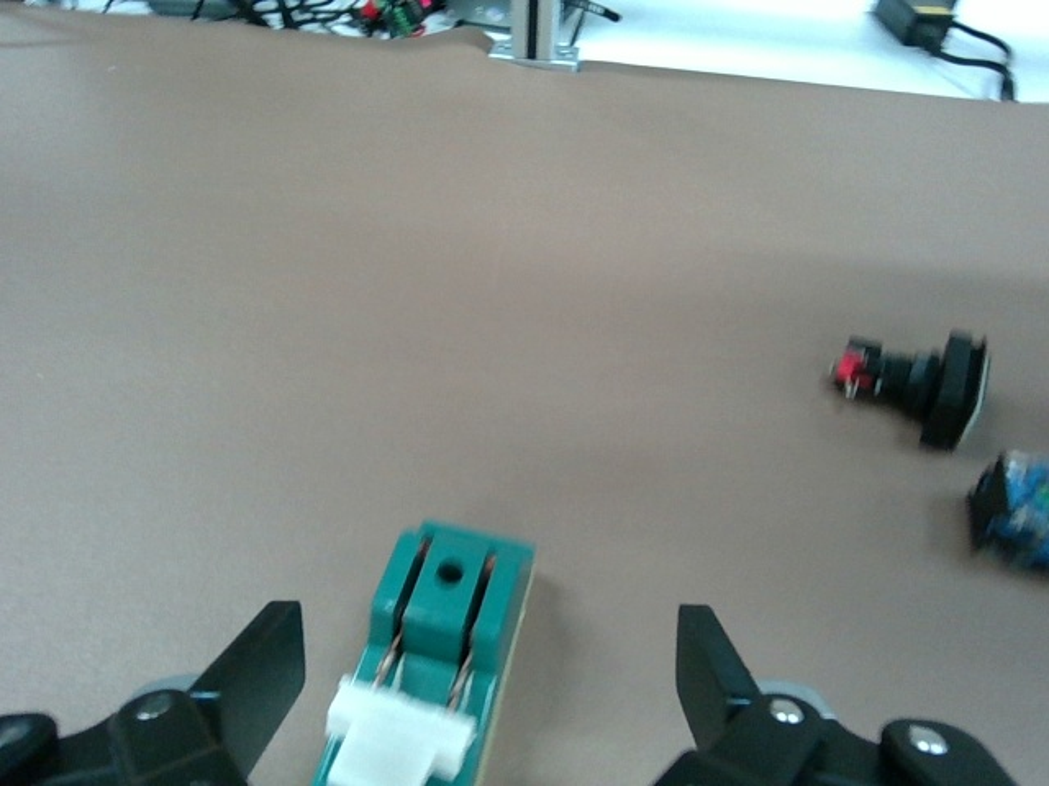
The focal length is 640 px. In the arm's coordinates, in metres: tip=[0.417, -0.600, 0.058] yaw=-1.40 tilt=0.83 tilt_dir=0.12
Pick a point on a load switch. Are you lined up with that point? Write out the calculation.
Load switch: pixel (436, 647)
Going straight down, the gripper lands at: (491, 689)
Error right in the image ≈ -0.017 m
Error up in the image ≈ 0.010 m
Image right, in the arm's axes = (cos(yaw), sin(yaw)) = (cos(-1.40), sin(-1.40)) = (0.170, -0.985)
Image up, in the arm's axes = (-sin(yaw), cos(yaw)) = (0.985, 0.170)
Move = error right · image right + error up · image up = -0.017 · (0.170, -0.985) + 0.010 · (0.985, 0.170) = (0.007, 0.018) m
Goal = tip + move = (0.417, -0.600) + (0.007, 0.018) = (0.424, -0.582) m
Distance to move = √(0.007² + 0.018²) = 0.019 m
Lined up (within 0.02 m)? 0.019 < 0.02, so yes
